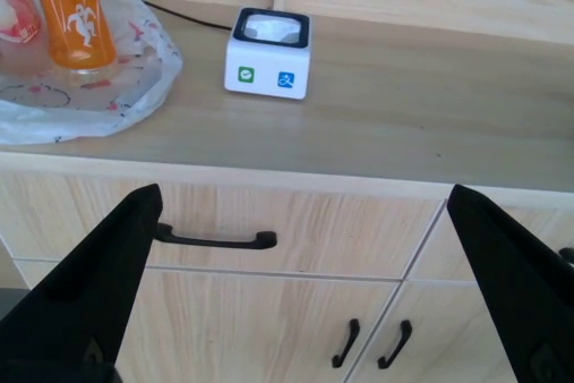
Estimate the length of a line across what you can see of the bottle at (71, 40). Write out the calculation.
Actual size ≈ 6.3 cm
Opposite edges: (49, 44), (111, 35)
Size in the image = √((111 − 49)² + (44 − 35)²) = 63 px
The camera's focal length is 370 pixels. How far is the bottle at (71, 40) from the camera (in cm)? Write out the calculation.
Distance from the camera = focal length × actual size ÷ size in the image = 370 × 6.3 ÷ 63 = 37.0 cm
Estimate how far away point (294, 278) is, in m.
0.44
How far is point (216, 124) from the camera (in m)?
0.38
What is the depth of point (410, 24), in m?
0.70
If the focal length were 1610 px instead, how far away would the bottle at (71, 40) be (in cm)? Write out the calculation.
Distance from the camera = focal length × actual size ÷ size in the image = 1610 × 6.3 ÷ 63 = 161.0 cm
